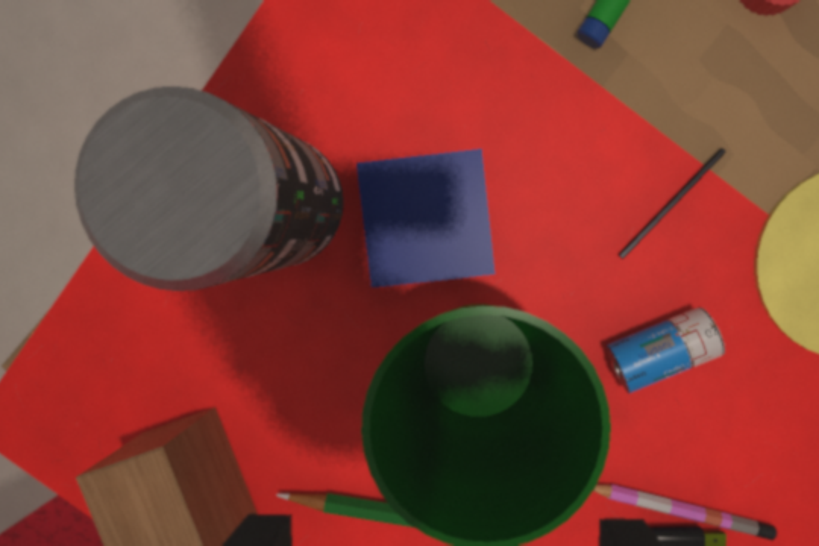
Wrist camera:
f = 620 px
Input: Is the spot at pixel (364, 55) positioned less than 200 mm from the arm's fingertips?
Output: nope
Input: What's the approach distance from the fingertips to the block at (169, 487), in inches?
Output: Approx. 5.4 in.
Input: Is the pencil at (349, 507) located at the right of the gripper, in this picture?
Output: nope
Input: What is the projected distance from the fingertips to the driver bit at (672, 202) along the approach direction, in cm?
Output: I'd say 19.1 cm.
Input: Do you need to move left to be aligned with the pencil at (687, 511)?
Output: nope
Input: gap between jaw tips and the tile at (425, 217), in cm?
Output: 19.9 cm in a straight line.
